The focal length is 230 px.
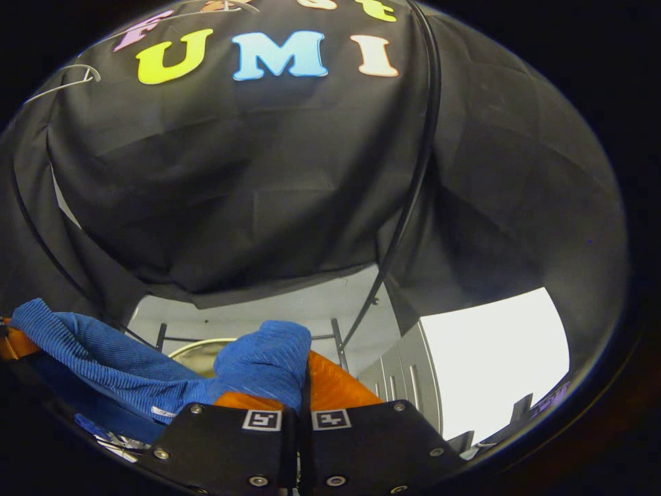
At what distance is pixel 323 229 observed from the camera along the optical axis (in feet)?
2.941

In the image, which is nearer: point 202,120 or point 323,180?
point 202,120

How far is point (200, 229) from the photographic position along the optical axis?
2.385ft

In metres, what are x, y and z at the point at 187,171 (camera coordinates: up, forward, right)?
(0.296, 0.580, -0.463)

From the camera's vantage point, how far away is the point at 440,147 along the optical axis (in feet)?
2.396

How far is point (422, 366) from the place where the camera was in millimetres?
343

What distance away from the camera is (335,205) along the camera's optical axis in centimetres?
85.3

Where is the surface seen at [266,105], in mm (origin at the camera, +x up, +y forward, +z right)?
(552, 579, -191)

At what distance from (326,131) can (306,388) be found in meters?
0.827

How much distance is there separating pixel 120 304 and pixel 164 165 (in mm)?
745

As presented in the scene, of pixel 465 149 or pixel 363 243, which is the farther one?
pixel 363 243

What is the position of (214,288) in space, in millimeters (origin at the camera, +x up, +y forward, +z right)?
(-212, 883, -520)

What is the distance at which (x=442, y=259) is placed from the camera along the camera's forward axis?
0.965 m

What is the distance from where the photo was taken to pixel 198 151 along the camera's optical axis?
0.564m

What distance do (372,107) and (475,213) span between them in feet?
1.936

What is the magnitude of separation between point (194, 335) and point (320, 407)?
957 millimetres

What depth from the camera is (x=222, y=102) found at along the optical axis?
1.675 ft

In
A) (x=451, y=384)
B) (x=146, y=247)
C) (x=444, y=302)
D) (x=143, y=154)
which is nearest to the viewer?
(x=451, y=384)

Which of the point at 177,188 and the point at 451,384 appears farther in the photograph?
the point at 177,188

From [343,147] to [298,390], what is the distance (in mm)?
837

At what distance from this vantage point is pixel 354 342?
2.997 feet

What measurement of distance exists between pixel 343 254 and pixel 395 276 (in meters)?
0.417

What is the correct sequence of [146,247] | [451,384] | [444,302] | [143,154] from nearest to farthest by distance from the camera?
1. [451,384]
2. [143,154]
3. [146,247]
4. [444,302]
